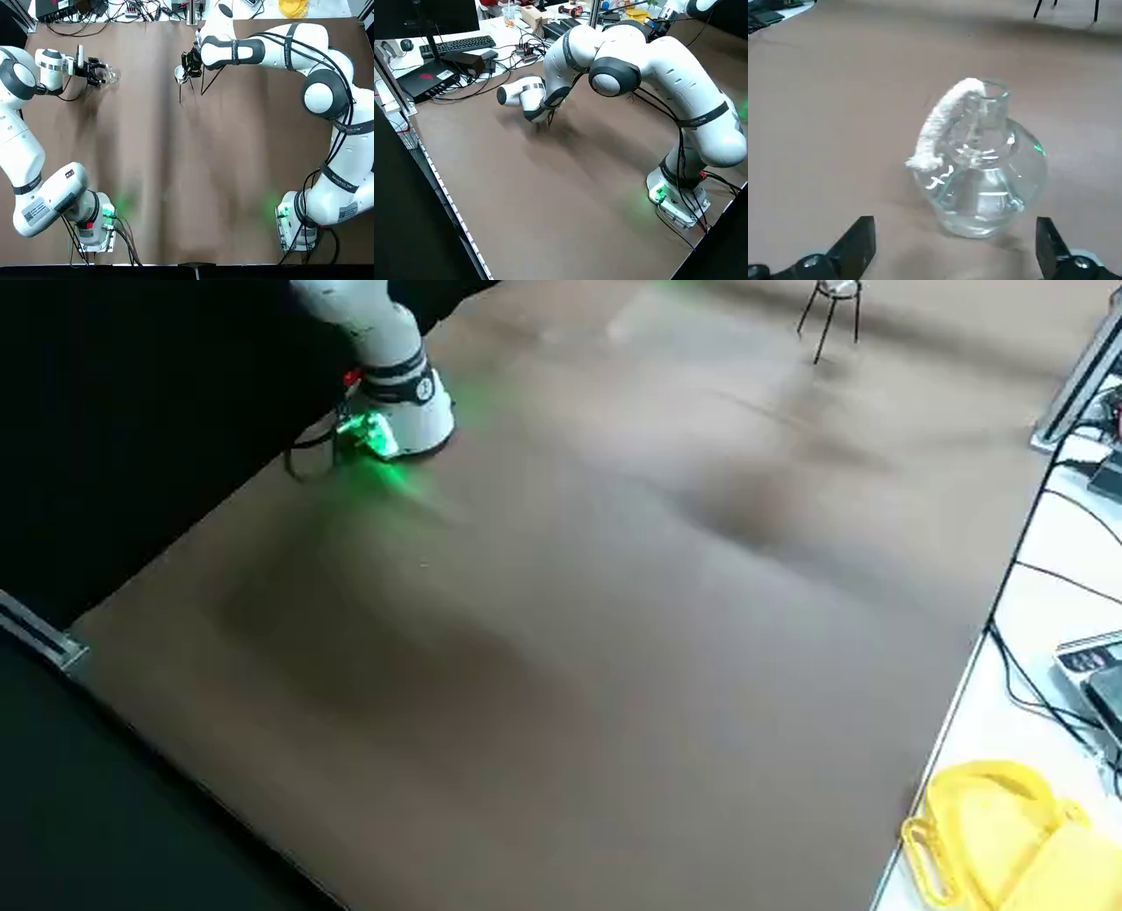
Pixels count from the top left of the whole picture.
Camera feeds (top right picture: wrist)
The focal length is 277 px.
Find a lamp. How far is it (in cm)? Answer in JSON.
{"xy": [981, 185], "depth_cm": 16.0}
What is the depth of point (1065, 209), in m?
0.193
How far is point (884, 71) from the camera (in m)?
0.328
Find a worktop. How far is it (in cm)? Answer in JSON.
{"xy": [849, 99], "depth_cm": 28.1}
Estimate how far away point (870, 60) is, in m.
0.349
